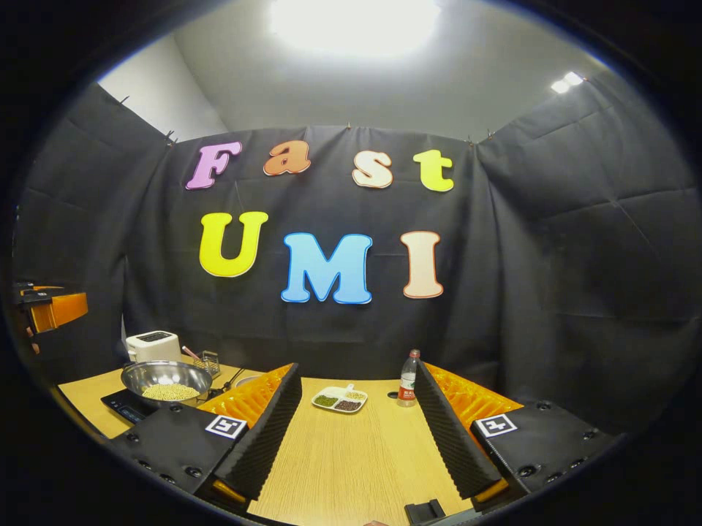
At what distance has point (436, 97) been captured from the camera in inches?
69.01

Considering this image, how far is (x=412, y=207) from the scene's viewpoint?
38.86 inches

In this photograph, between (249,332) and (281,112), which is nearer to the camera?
(249,332)

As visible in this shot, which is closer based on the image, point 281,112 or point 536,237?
point 536,237

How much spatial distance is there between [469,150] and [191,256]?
1548 millimetres

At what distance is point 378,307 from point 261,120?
275.3 cm

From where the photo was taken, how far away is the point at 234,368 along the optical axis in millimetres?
813

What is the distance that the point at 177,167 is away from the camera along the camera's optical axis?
92.9cm

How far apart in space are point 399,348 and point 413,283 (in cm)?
30.3

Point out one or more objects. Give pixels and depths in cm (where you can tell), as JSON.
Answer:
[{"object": "pot", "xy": [167, 380]}, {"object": "plastic bottle", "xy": [408, 378], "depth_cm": 59.7}, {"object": "cooktop", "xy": [123, 408]}]

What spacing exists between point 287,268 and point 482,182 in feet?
3.324

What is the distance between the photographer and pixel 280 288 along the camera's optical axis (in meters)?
0.899

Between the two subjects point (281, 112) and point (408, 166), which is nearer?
point (408, 166)

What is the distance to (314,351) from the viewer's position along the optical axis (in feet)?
2.813

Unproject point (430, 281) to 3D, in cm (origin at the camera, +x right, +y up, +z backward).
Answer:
(32.0, -8.5, -90.7)

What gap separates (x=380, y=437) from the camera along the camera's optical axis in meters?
0.428

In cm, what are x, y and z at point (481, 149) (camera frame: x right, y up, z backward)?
(69.2, 70.2, -98.2)

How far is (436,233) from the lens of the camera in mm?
955
